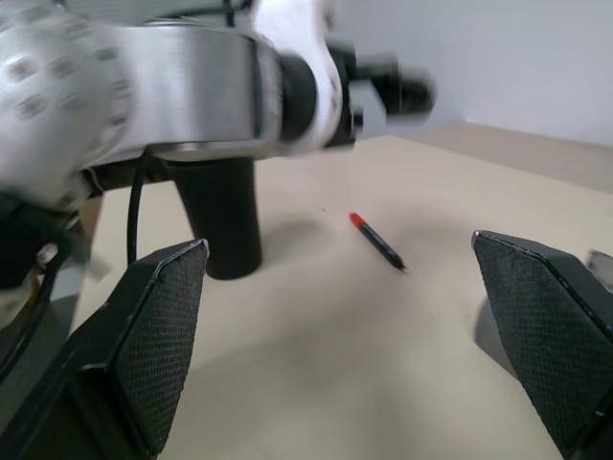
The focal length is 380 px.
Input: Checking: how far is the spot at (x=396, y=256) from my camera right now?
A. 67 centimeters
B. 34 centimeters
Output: B.
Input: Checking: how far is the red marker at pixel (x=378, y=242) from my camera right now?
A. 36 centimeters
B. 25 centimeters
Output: A.
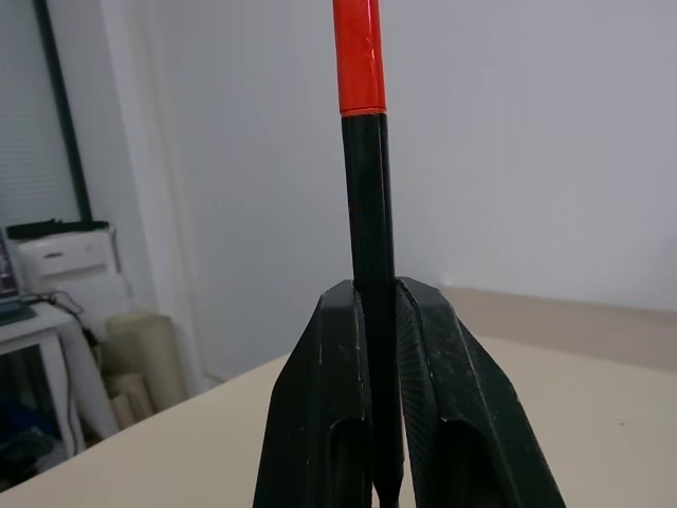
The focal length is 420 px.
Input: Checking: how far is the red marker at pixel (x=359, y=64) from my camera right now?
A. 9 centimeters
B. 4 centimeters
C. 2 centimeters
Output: A.
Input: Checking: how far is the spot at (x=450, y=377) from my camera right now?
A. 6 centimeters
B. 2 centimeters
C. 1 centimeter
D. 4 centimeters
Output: A.
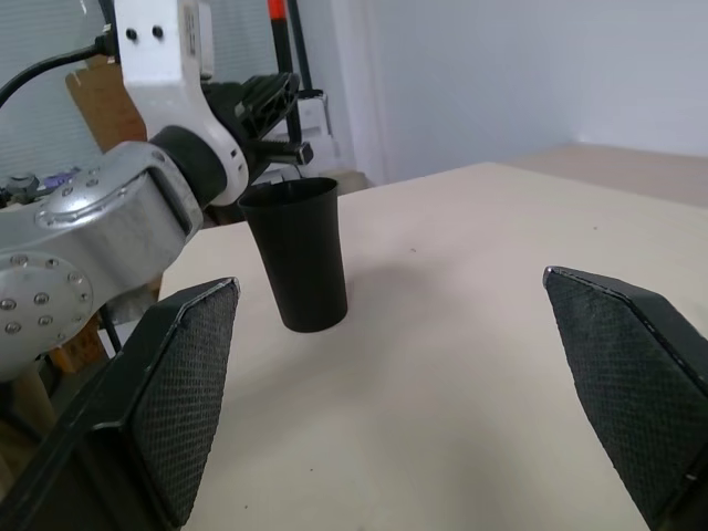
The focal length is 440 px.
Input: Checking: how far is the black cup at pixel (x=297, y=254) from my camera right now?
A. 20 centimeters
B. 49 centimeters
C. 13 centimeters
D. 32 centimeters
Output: D.
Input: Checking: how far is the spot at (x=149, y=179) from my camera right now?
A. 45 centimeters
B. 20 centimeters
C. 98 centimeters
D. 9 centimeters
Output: B.
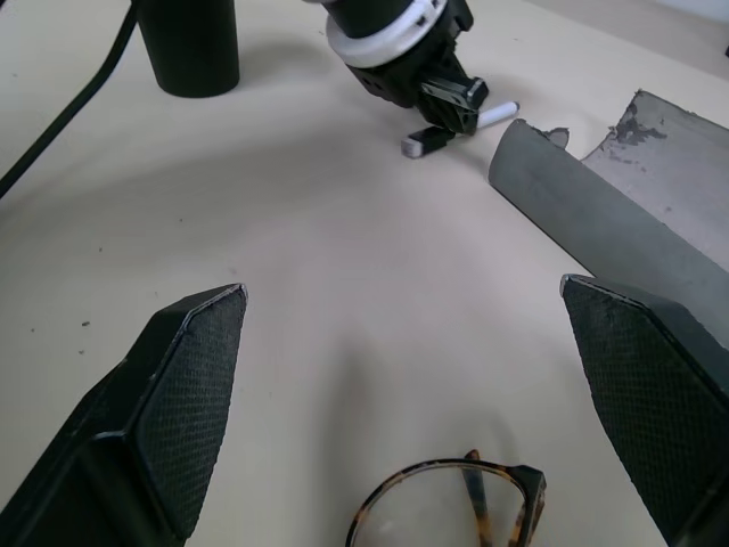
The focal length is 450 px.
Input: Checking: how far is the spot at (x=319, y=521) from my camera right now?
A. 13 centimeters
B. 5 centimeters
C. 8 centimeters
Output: A.
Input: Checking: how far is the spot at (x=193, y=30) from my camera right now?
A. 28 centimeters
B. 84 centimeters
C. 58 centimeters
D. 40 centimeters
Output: A.
